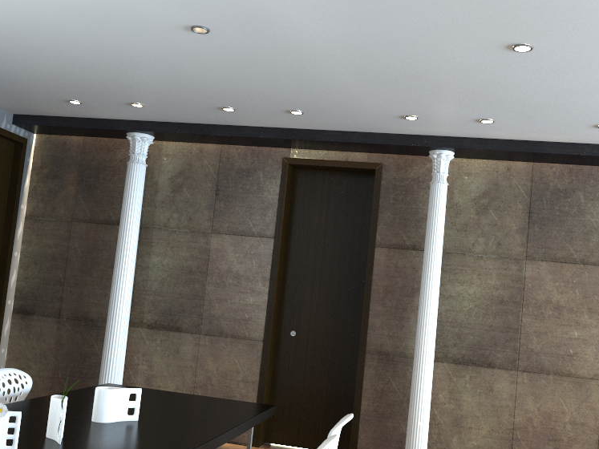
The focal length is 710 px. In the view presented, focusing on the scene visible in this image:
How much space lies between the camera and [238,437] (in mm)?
6761

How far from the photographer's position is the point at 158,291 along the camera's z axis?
711 cm

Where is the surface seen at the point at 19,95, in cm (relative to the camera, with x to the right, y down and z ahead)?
(-250, -116, 639)

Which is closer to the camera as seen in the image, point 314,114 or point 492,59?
point 492,59

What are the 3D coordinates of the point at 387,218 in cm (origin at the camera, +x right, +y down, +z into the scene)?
(84, -6, 674)

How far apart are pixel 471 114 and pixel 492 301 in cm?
185

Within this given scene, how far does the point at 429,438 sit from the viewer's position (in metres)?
6.41

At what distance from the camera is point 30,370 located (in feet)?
23.9

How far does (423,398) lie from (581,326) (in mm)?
1548

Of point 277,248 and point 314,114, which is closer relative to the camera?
point 314,114

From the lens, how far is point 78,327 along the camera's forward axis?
23.7 ft

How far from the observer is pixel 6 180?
7304 mm

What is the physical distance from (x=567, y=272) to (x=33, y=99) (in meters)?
5.06

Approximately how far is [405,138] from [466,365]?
213 cm

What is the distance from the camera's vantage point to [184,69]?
5.16 m

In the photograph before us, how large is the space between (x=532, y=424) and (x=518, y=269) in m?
1.38

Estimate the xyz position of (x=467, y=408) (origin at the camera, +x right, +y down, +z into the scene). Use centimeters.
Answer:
(152, 166, 638)

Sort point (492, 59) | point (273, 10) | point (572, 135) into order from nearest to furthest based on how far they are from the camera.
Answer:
1. point (273, 10)
2. point (492, 59)
3. point (572, 135)

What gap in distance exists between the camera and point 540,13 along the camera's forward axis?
3.62 m

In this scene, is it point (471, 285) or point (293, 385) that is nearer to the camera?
point (471, 285)

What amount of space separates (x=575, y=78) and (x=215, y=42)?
2.29 meters

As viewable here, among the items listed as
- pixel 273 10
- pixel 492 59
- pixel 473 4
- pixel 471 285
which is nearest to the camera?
pixel 473 4

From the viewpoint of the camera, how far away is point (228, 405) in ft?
14.6
